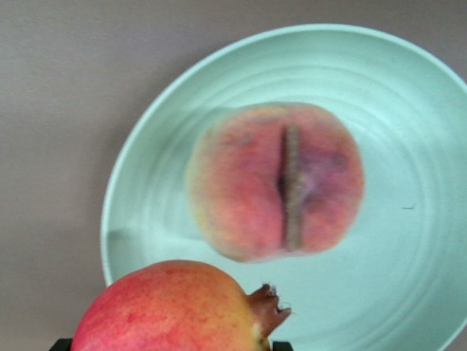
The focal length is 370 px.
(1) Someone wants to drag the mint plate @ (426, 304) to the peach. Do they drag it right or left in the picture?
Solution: left
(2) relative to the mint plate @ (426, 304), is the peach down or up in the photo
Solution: up
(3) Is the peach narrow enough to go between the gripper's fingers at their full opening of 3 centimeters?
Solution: no
